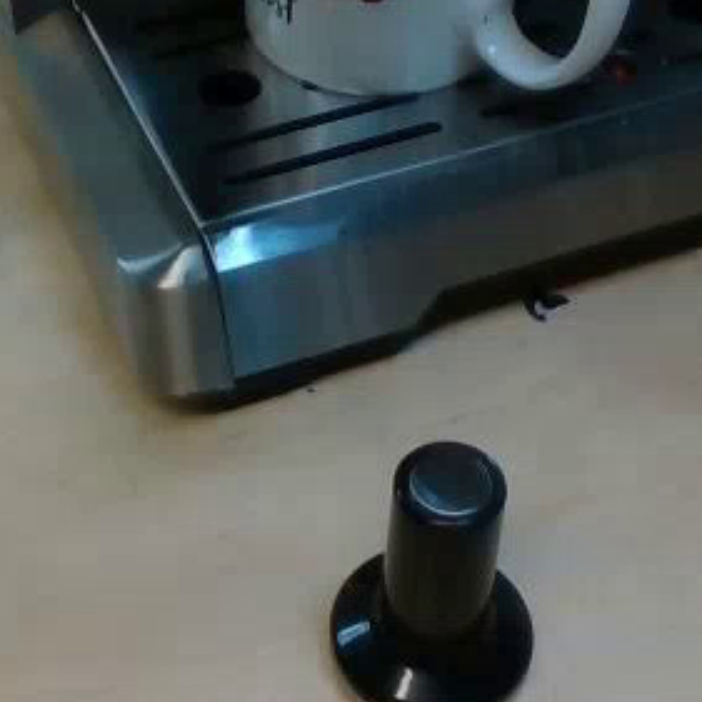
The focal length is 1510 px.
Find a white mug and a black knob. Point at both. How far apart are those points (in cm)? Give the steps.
White mug: at (420, 36), depth ≈ 42.0 cm
Black knob: at (430, 623), depth ≈ 35.3 cm
Difference in the image plane ≈ 15.3 cm
Depth difference = 42.0 - 35.3 = 6.7 cm
Straight-line distance = √(difference in the image plane² + depth difference²) = √(15.3² + 6.7²) = 16.7 cm
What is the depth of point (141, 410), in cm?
43.4
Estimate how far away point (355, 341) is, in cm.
42.9
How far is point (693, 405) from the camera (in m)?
0.433
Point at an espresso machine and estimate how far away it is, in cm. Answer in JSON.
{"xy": [276, 226], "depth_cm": 40.4}
